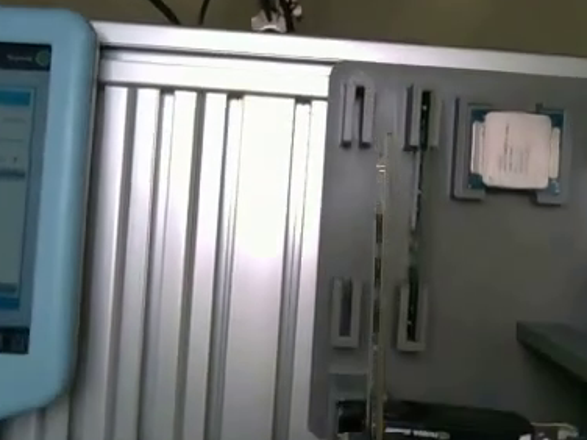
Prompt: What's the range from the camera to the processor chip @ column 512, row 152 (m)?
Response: 0.332 m.

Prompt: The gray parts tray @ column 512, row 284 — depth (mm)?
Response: 345 mm.

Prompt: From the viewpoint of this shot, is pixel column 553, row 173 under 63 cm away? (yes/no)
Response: Yes.

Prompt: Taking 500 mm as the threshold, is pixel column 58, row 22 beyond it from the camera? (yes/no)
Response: No.

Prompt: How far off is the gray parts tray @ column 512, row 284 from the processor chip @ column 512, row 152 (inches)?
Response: 3.0 in.

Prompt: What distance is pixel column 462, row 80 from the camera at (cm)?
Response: 34.6 cm.

